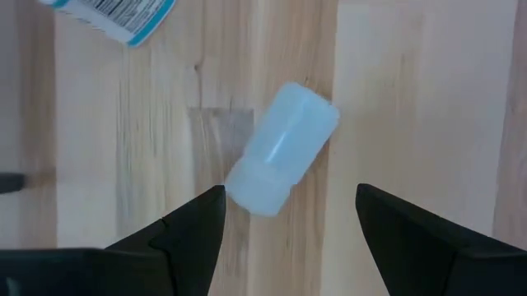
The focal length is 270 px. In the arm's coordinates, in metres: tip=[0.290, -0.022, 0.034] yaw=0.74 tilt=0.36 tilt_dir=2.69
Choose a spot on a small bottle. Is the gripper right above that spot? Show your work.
Small bottle: at (299, 122)
Spot straight below the gripper: (293, 187)
Offset right in the image ≈ 0.004 m
Offset up in the image ≈ 0.032 m
Image right, in the arm's axes = (cos(yaw), sin(yaw)) = (cos(0.74), sin(0.74)) = (0.738, 0.674)
Image up, in the arm's axes = (-sin(yaw), cos(yaw)) = (-0.674, 0.738)
Move = offset right × image right + offset up × image up = 0.004 × (0.738, 0.674) + 0.032 × (-0.674, 0.738) = (-0.019, 0.026) m
Goal = tip + move = (0.290, -0.022) + (-0.019, 0.026) = (0.271, 0.004) m
Length of the move = √((-0.019)² + 0.026²) = 0.032 m
Lined up (within 0.02 m)? 0.032 ≥ 0.02, so no
